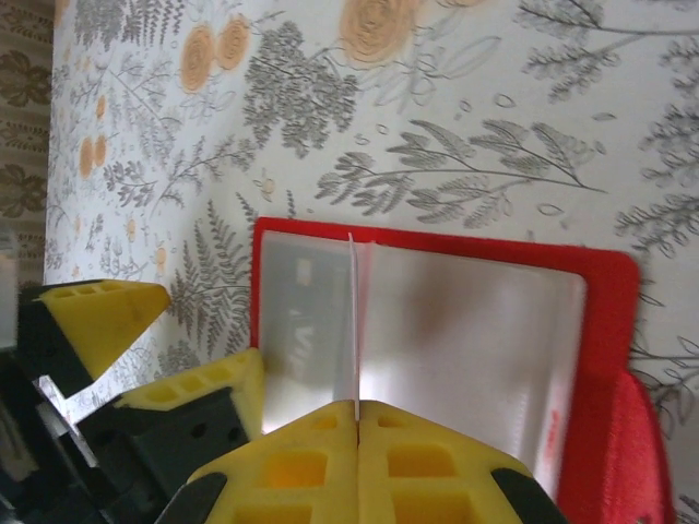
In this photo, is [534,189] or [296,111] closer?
[534,189]

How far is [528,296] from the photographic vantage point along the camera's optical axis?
0.124m

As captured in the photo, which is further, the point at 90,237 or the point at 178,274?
the point at 90,237

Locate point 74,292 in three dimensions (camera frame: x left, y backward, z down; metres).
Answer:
(0.151, -0.230, 0.017)

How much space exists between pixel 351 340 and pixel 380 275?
0.094 feet

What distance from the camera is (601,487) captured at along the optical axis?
108mm

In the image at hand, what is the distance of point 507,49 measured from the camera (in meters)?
0.130

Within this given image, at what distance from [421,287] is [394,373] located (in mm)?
34

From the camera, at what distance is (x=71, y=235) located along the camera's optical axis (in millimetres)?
437

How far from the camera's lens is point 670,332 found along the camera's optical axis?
0.102 metres

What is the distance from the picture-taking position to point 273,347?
0.197 metres

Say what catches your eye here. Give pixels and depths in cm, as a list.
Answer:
- card holder (612, 317): 10.8 cm

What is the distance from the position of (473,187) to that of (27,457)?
176mm

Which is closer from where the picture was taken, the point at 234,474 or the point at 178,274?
the point at 234,474

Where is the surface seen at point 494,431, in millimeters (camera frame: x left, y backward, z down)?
(-43, -129, 52)

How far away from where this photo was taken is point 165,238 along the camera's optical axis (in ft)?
0.943

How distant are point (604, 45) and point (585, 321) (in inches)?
2.90

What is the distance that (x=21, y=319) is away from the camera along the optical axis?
207mm
